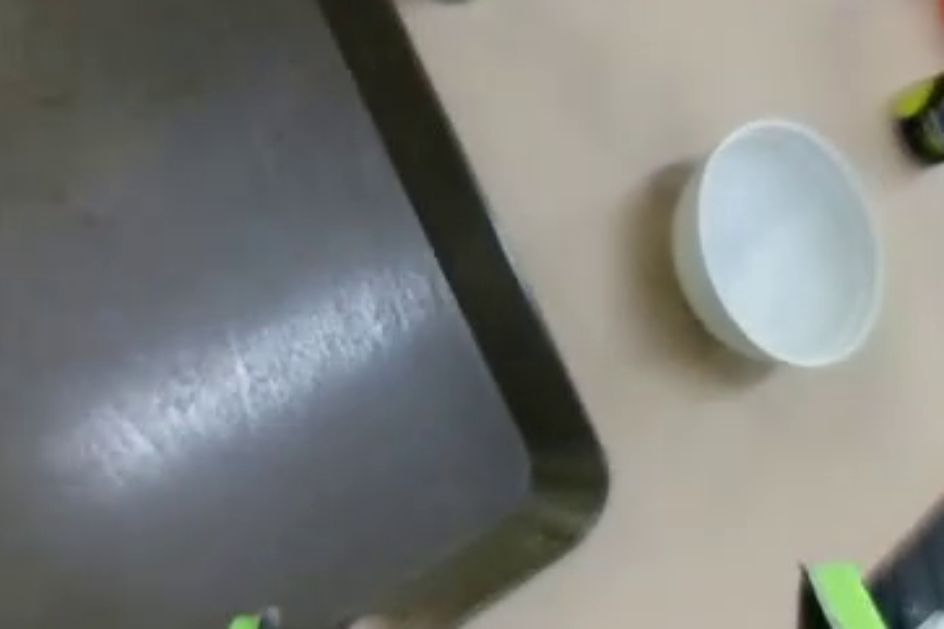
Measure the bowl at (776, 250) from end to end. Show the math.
Physical span ≈ 11.6 cm
Endpoints: (765, 120), (787, 361)
Span in pixels = √((787 − 765)² + (361 − 120)²) = 242 px
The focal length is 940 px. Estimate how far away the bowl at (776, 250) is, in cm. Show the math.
Distance = focal length × physical span / span in pixels = 940 × 11.6 / 242 = 45.1 cm
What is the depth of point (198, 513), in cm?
31.8
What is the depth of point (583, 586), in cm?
40.3
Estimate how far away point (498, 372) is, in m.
0.38
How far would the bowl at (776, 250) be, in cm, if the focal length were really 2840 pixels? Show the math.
Distance = focal length × physical span / span in pixels = 2840 × 11.6 / 242 = 136.1 cm
